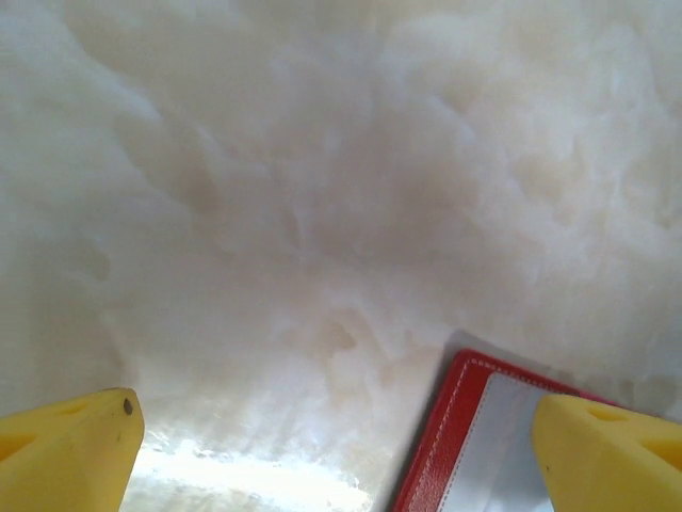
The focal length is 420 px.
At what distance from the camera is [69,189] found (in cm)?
9.5

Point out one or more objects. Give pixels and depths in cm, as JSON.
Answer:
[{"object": "card holder", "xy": [442, 437], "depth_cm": 13.7}]

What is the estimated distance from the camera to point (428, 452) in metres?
0.136

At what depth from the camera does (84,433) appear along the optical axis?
7.4 cm

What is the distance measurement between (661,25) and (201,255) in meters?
0.185

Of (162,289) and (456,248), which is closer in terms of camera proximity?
(162,289)

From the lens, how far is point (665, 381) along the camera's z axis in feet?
0.592

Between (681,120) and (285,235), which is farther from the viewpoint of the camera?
(681,120)

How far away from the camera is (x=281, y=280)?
0.377ft

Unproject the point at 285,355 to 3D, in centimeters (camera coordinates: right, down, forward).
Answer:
(-1.4, 2.7, 11.8)

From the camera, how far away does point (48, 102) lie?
0.092m

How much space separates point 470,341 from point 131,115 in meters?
0.119

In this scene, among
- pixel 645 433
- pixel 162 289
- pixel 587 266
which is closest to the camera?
pixel 645 433

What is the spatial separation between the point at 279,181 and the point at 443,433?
0.315ft

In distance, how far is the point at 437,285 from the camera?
0.133 metres

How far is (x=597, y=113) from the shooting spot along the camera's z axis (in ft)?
0.490

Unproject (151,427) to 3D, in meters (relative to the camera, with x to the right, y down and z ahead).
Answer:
(-0.047, 0.043, 0.107)

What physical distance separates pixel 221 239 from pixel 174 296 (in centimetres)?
1.8
